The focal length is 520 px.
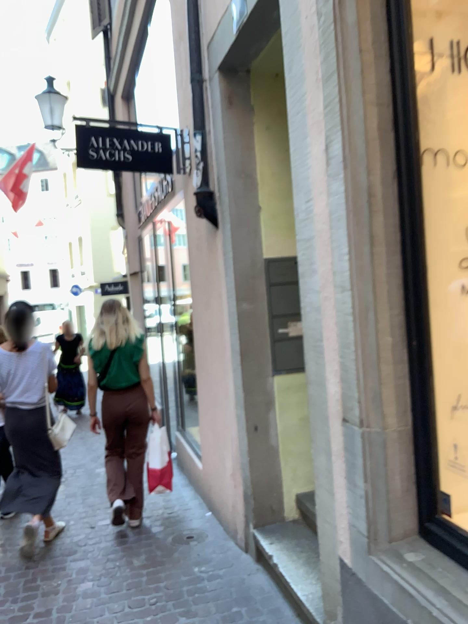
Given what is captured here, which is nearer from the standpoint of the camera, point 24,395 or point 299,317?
point 299,317

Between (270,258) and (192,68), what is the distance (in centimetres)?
127

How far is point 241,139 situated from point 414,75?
141cm

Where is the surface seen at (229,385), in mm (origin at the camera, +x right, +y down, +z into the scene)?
(-34, 442, 3080)

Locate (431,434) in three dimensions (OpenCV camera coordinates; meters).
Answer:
(0.60, 0.38, 1.61)

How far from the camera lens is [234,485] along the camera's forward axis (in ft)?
10.3

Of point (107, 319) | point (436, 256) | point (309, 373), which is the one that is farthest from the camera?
point (107, 319)

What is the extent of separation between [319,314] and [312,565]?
4.22 feet

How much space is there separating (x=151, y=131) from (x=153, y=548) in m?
2.78

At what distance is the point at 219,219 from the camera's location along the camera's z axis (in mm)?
3090

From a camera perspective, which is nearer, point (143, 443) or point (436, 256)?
point (436, 256)

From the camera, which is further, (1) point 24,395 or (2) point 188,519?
(2) point 188,519

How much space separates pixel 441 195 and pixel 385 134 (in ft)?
0.97

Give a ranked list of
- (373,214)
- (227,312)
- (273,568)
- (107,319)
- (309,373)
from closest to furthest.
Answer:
1. (373,214)
2. (309,373)
3. (273,568)
4. (227,312)
5. (107,319)

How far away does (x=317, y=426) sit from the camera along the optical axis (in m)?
1.98

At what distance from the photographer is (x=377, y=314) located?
1593mm

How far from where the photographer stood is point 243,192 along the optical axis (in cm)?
293

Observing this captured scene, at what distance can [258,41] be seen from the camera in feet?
7.87

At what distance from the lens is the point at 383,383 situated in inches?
63.1

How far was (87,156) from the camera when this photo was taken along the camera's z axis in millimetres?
3453

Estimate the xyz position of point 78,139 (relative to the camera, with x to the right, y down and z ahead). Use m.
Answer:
(-1.03, -1.12, 3.41)

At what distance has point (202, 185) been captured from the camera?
328 cm

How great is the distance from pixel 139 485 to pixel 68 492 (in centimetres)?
113
